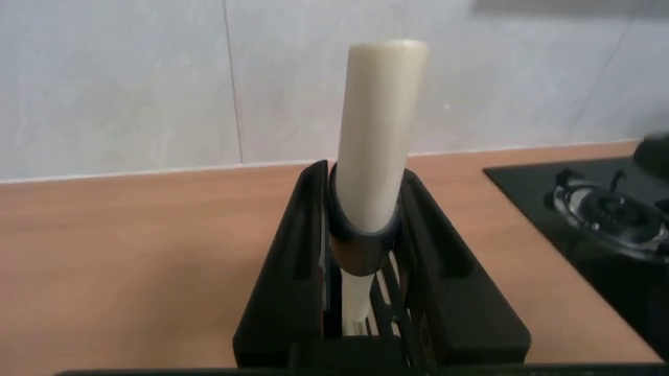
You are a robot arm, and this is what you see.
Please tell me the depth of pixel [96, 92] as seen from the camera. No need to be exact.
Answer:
22 inches
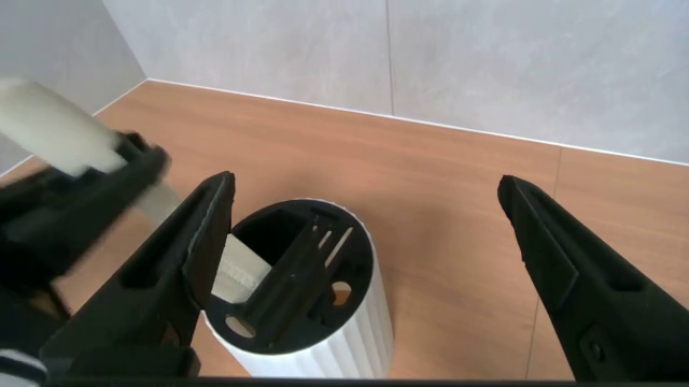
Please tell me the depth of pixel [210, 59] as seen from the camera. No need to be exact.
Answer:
34 inches
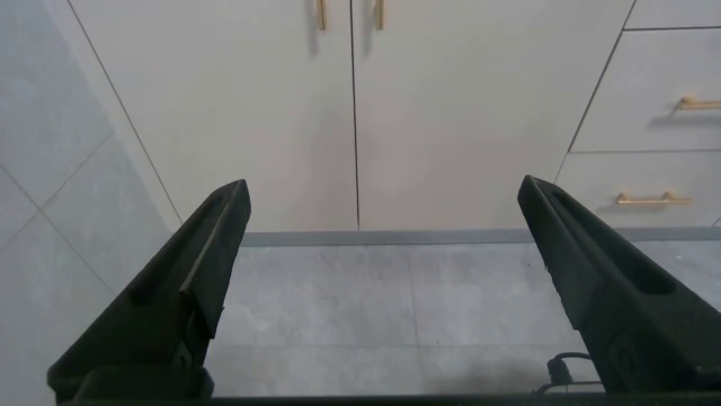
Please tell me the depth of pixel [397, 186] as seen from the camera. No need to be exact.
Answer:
31 inches
